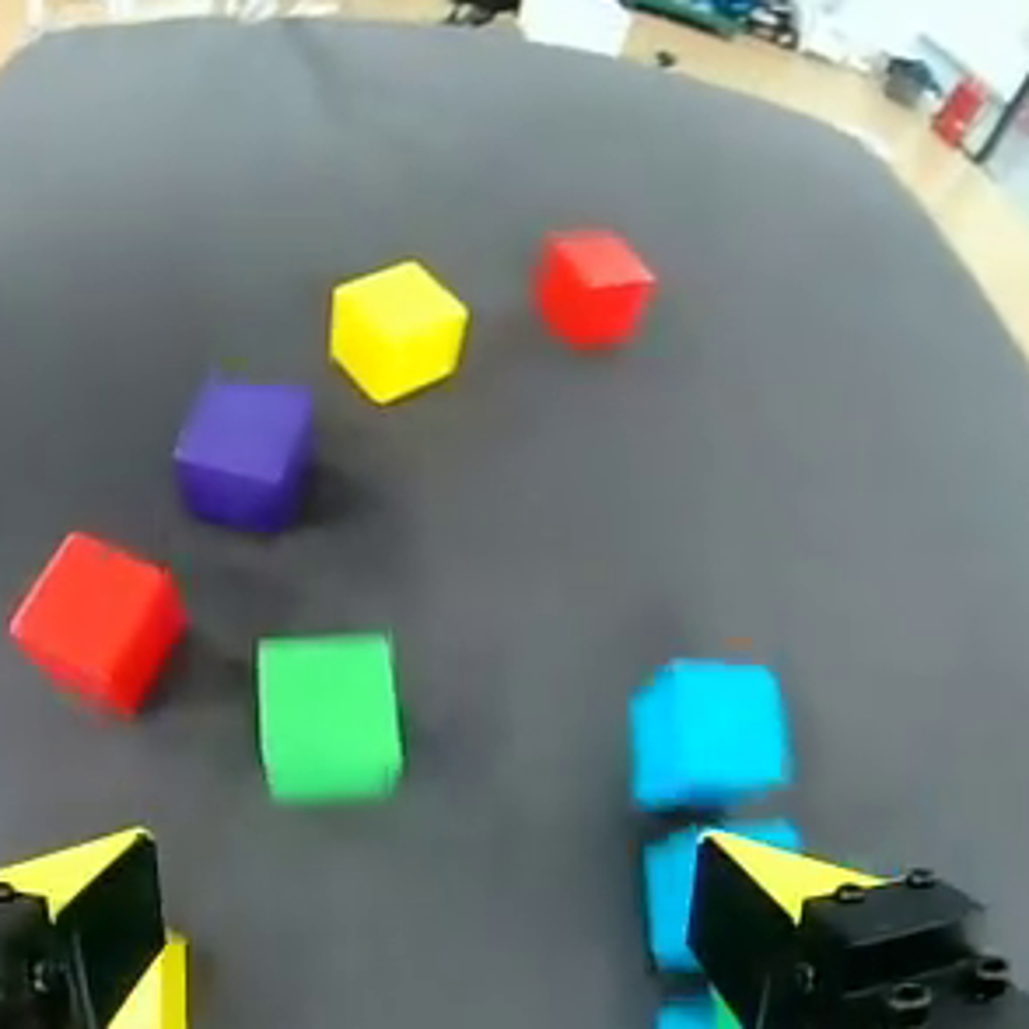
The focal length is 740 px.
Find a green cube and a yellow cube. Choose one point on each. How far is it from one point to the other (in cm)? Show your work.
Green cube: at (327, 687), depth ~ 16.0 cm
Yellow cube: at (397, 327), depth ~ 21.6 cm
Offset in the image plane ~ 10.2 cm
Depth offset = 21.6 - 16.0 = 5.6 cm
Total distance = sqrt(offset in the image plane**2 + depth offset**2) = sqrt(10.2**2 + 5.6**2) = 11.6 cm
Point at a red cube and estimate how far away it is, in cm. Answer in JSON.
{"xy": [589, 292], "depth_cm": 24.6}
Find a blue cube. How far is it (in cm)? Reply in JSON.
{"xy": [705, 715], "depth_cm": 17.3}
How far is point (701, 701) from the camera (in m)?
0.174
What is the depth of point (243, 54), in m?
0.359
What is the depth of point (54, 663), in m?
0.159
